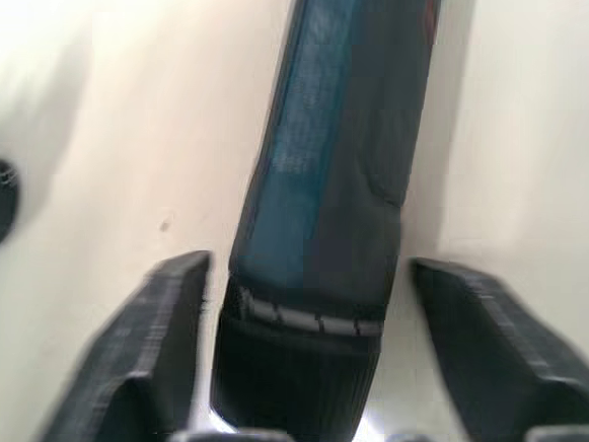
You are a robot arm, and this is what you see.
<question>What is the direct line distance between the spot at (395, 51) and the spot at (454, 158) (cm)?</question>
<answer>I'd say 3.4 cm.</answer>
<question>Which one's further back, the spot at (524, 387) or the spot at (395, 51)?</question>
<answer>I'd go with the spot at (395, 51).</answer>
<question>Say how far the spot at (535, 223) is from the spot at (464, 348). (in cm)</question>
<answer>Around 3.7 cm.</answer>
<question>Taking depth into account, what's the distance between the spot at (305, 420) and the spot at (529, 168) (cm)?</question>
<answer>Roughly 7.6 cm.</answer>
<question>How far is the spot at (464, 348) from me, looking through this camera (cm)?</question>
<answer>Looks like 7.5 cm.</answer>
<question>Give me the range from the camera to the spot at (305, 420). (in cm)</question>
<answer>That's 8.0 cm.</answer>
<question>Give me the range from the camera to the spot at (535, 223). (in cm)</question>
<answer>It's 9.1 cm away.</answer>
